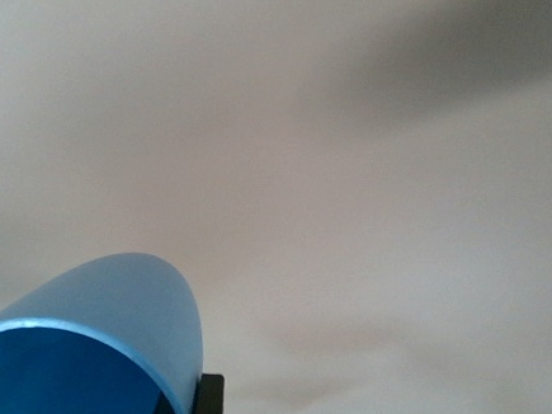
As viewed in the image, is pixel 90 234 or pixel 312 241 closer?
pixel 312 241

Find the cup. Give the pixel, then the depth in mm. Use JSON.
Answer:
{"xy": [60, 389], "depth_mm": 186}

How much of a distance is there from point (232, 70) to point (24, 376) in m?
0.29

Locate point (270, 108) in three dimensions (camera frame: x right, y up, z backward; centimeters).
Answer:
(-0.5, 8.1, -41.1)

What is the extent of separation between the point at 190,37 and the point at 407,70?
16.6cm

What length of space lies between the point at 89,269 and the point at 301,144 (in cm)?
29.3

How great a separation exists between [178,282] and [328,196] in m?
0.29

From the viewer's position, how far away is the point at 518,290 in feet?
1.60

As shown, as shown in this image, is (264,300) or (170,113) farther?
(264,300)

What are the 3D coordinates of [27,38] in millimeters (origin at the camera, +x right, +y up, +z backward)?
(-217, 147, -412)

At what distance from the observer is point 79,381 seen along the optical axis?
0.19 metres

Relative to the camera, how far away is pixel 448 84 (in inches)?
14.62

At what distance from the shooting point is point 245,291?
0.57 metres

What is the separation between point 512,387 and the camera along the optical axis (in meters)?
0.59

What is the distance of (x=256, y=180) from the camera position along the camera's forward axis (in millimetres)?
462

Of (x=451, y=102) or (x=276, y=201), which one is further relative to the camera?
(x=276, y=201)

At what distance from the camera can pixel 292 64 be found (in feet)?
1.26

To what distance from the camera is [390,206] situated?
45.2 centimetres
